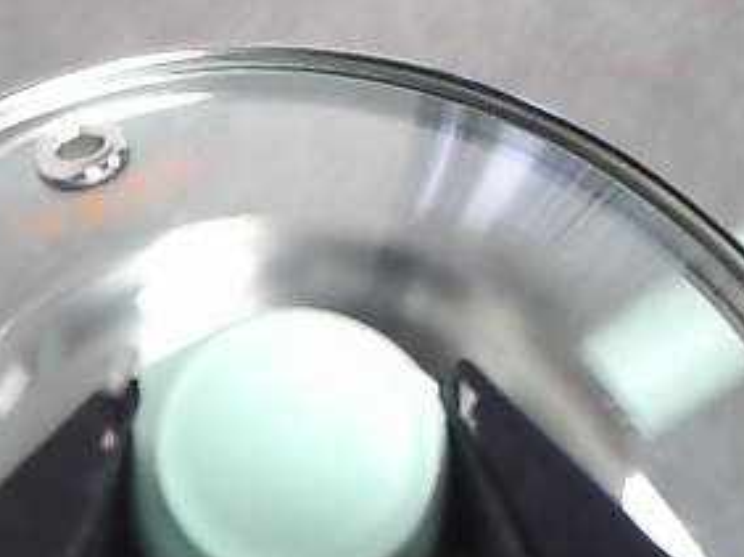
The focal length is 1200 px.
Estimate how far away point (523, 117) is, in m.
0.184
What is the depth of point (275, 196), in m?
0.178
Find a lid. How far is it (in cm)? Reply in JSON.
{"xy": [133, 209], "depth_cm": 17.4}
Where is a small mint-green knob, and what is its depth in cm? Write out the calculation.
Position in the image: (291, 436)
Opposite edges: (135, 485), (441, 485)
Apparent span = 441 - 135 = 306 px
Actual span ≈ 2.7 cm
Distance from the camera = focal length · actual span / apparent span = 1200 · 2.7 / 306 = 10.6 cm
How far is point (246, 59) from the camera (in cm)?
18.7
